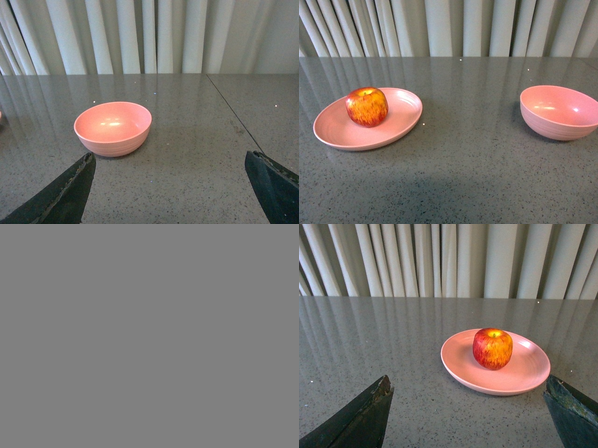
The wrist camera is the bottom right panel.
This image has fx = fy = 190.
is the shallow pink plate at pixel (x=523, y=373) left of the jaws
No.

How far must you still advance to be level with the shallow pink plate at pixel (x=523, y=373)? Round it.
18 cm from the fingertips.

